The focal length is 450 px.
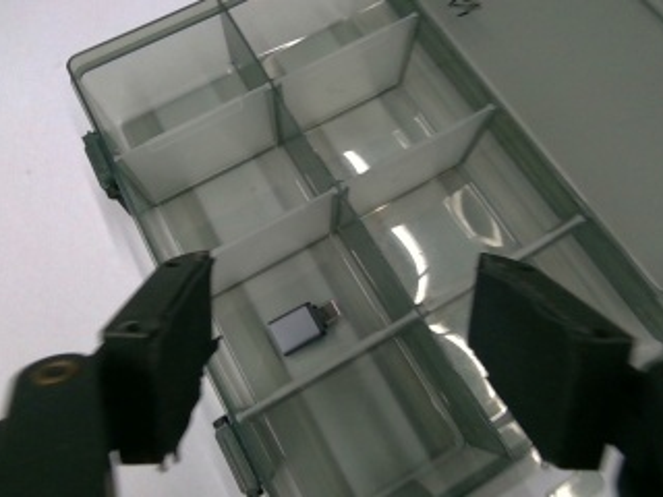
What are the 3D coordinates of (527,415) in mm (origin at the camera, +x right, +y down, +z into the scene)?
(35, 30, 83)

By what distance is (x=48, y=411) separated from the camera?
0.053 meters

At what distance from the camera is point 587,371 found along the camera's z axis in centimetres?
7.0

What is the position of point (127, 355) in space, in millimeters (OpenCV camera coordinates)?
(-30, 16, 63)

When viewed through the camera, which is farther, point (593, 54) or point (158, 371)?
point (593, 54)

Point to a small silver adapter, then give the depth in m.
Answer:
[305,330], 0.169 m

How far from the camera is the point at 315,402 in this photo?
16.9cm

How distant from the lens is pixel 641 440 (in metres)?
0.064

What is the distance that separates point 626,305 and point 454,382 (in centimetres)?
6.4

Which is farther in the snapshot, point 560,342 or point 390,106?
point 390,106

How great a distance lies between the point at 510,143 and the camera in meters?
0.167

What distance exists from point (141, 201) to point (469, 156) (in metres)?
0.138

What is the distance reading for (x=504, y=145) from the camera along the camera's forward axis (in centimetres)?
17.0

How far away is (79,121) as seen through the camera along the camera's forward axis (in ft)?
0.671

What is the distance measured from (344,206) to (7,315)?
0.146m

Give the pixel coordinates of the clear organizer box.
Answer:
[440, 220]

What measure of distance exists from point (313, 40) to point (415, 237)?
0.111 m

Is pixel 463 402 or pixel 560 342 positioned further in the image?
pixel 463 402

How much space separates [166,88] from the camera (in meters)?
0.195
